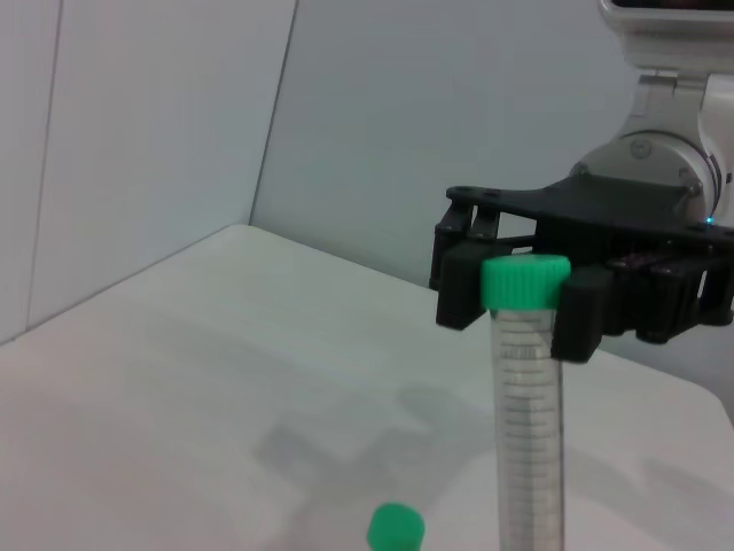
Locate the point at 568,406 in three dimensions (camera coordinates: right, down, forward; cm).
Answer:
(19.3, 11.8, 64.8)

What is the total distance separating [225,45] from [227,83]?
0.135ft

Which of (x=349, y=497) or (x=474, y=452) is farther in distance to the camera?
(x=474, y=452)

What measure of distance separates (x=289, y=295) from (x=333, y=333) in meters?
0.074

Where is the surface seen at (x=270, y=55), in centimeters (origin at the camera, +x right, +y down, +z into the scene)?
(-9.5, -23.8, 74.8)

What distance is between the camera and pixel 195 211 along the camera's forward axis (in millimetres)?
708

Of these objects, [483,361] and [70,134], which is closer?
[70,134]

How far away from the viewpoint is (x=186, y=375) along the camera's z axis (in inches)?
20.42

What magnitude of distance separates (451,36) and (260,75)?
0.206 m

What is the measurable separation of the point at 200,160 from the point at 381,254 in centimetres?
25.5

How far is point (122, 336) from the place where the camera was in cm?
54.2

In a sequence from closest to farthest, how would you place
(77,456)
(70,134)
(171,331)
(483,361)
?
(77,456) < (70,134) < (171,331) < (483,361)

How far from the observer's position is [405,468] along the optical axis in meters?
0.492

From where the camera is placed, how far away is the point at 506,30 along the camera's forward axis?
0.732 metres

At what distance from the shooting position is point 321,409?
20.88 inches

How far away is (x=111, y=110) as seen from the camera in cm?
51.3

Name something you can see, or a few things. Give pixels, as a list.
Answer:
- test tube [529, 413]

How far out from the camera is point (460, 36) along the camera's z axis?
2.443 ft
